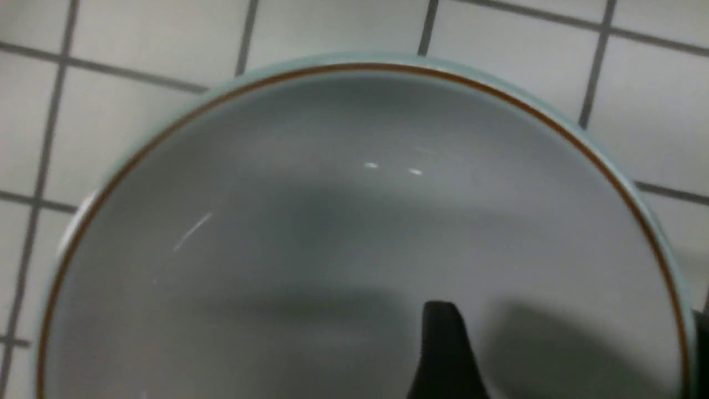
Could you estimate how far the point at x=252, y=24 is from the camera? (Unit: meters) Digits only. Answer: 0.14
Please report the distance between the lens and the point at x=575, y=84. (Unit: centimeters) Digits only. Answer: 14
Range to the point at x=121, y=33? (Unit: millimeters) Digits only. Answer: 140
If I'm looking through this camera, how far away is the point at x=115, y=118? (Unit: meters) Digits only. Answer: 0.14
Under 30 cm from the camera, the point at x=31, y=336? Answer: yep
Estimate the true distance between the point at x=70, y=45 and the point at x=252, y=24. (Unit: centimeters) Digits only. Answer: 5
